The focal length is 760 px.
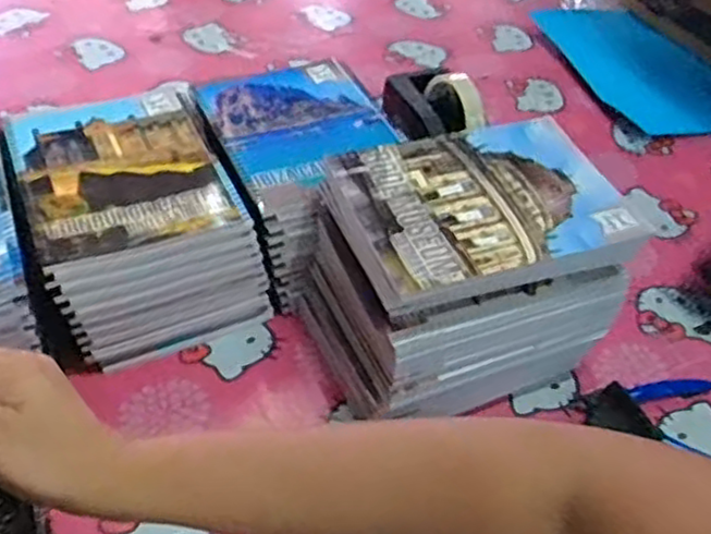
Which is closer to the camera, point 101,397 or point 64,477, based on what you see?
point 64,477

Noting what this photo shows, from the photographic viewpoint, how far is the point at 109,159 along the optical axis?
624mm

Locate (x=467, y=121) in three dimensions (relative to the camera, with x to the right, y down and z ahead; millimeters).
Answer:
(107, -139, 726)

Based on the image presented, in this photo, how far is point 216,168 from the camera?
622 millimetres

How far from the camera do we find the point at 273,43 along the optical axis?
3.364ft

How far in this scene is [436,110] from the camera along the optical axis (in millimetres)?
758

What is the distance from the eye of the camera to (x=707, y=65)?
1.031 meters

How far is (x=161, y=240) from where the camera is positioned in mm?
567

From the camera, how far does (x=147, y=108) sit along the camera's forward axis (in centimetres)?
67.6

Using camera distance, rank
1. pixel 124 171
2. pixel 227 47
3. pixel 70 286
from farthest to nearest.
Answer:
pixel 227 47, pixel 124 171, pixel 70 286

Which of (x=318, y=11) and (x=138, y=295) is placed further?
(x=318, y=11)

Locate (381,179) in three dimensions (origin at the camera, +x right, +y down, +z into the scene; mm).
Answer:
(19, -64, 556)

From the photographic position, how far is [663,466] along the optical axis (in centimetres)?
33.2

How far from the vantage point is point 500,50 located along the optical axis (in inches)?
41.19

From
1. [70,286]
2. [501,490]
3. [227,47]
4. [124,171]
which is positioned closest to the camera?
[501,490]

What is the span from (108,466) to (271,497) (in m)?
0.077

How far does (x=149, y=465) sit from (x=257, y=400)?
0.829 ft

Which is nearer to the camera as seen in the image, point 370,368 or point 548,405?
point 370,368

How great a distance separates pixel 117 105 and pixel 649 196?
1.821 ft

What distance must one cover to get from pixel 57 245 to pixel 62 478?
0.237m

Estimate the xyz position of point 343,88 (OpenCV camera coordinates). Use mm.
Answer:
(-11, -169, 723)

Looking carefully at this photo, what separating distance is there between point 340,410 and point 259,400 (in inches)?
2.57

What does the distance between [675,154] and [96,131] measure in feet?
2.098
